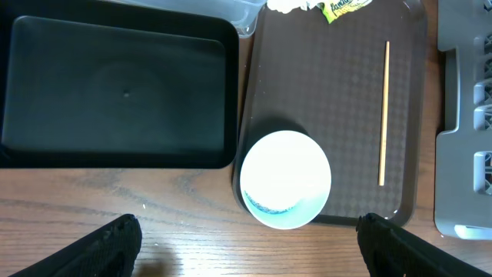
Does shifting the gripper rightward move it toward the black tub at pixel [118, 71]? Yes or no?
no
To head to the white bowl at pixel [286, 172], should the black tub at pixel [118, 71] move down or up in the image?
down
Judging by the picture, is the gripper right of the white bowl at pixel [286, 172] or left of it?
left
